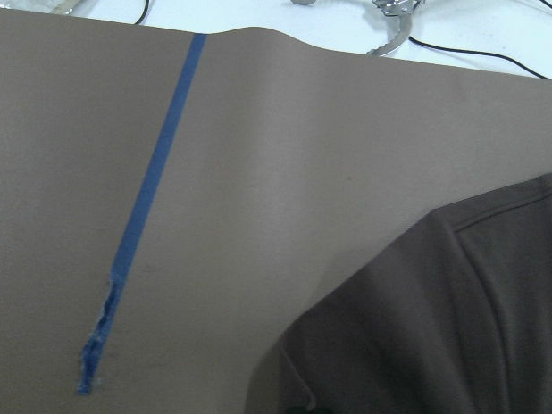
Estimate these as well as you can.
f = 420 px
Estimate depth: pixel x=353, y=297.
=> 8.8 inches
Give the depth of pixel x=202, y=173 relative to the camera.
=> 10.2 inches
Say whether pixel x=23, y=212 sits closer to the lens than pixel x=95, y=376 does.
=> no
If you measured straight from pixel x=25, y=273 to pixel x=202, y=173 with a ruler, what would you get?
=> 4.4 inches
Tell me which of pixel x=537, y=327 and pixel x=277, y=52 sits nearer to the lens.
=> pixel x=537, y=327
